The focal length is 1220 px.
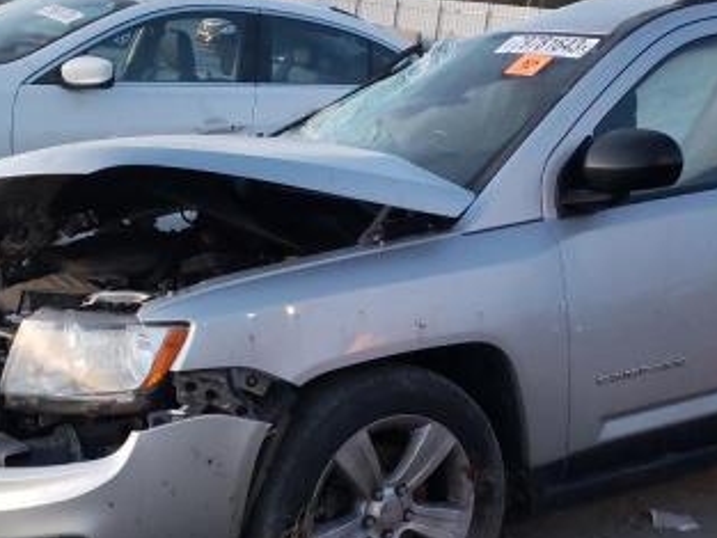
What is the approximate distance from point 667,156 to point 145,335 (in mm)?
1519

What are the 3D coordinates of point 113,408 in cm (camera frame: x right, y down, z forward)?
(-59, 34, 296)

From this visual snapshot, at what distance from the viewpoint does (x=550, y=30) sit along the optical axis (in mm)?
4095

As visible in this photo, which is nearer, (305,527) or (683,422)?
(305,527)

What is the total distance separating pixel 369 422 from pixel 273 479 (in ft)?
0.96

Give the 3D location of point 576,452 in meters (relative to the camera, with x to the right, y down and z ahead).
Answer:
(0.65, 0.55, 3.60)

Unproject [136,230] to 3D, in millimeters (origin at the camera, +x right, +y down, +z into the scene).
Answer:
(-704, -122, 3928)

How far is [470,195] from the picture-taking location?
3434 millimetres

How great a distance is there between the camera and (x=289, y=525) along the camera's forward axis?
120 inches

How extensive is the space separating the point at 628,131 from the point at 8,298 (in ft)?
6.14

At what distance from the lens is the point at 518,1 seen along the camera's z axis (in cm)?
5717

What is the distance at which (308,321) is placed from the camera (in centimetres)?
303

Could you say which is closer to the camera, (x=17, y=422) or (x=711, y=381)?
(x=17, y=422)

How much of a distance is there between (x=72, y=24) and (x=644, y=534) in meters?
4.52

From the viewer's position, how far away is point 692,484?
4.64 meters

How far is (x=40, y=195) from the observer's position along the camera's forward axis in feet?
11.8

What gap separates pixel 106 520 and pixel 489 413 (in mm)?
1193

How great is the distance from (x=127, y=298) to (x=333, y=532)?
81cm

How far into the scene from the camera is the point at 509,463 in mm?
3543

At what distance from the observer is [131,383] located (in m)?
2.95
